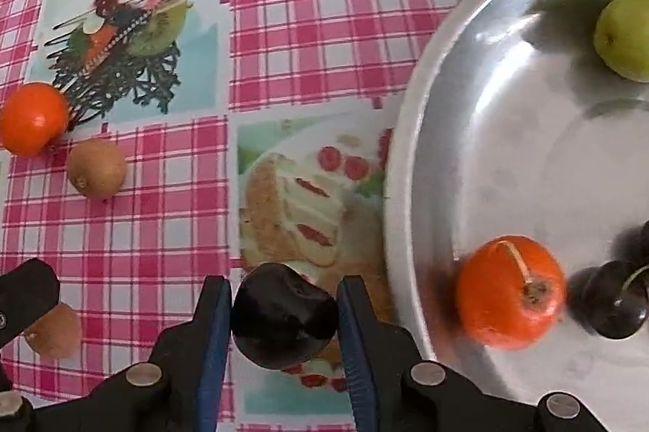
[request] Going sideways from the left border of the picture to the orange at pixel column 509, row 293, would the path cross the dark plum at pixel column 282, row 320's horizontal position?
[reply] yes
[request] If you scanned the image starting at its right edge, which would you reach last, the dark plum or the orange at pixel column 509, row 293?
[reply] the dark plum
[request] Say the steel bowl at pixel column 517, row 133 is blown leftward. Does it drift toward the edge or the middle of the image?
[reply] the middle
